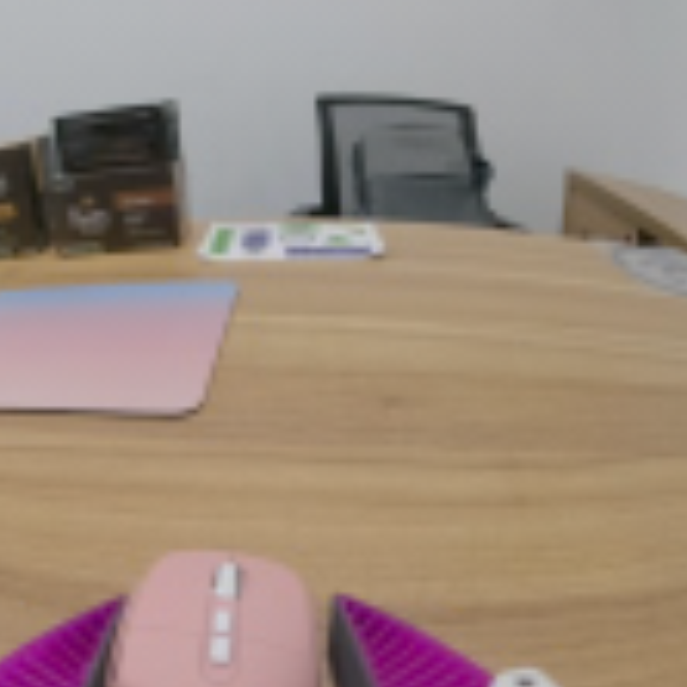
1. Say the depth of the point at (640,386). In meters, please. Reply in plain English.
The z-distance from the camera to the point at (640,386) is 0.368 meters.
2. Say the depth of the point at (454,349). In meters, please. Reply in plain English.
The z-distance from the camera to the point at (454,349) is 0.397 meters.
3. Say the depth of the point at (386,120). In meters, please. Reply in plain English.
The z-distance from the camera to the point at (386,120) is 1.346 meters.
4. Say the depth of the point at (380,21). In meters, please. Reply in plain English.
The z-distance from the camera to the point at (380,21) is 1.520 meters.
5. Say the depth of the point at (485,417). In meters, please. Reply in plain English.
The z-distance from the camera to the point at (485,417) is 0.324 meters.
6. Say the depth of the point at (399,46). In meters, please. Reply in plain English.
The z-distance from the camera to the point at (399,46) is 1.559 meters.
